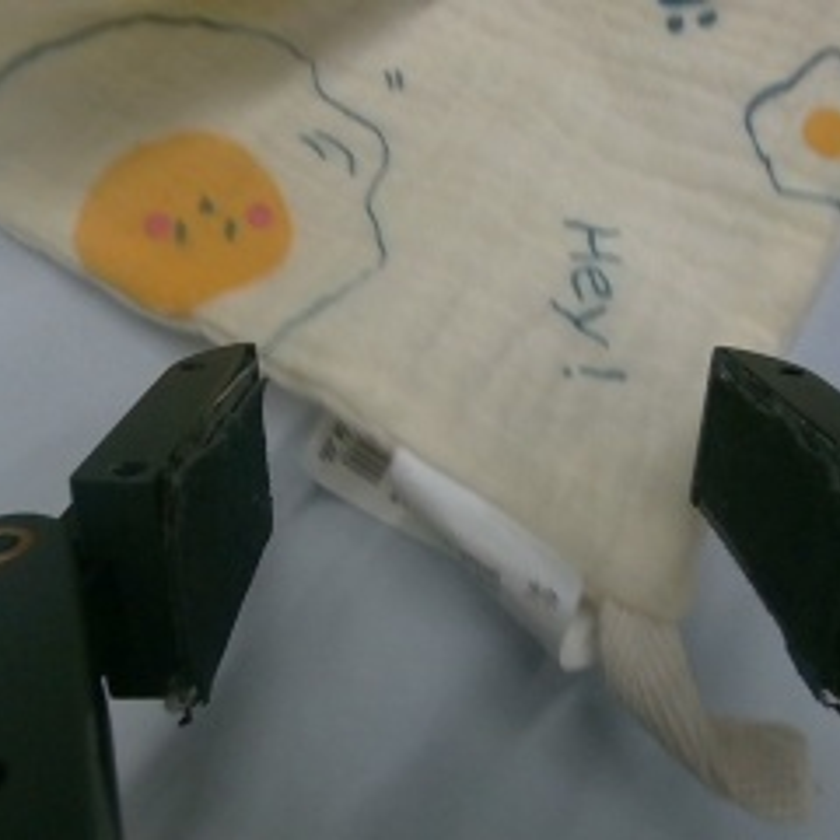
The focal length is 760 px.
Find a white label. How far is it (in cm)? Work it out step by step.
Position in the image: (463, 526)
Edge pixels: (319, 429), (593, 634)
Span in the image = √((593 − 319)² + (634 − 429)²) = 342 px
Actual span ≈ 4.7 cm
Distance from the camera = focal length × actual span ÷ span in the image = 760 × 4.7 ÷ 342 = 10.4 cm
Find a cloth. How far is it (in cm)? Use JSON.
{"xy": [498, 225], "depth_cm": 12.4}
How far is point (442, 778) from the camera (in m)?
0.109
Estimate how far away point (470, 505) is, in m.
0.100
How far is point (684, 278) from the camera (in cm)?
12.3
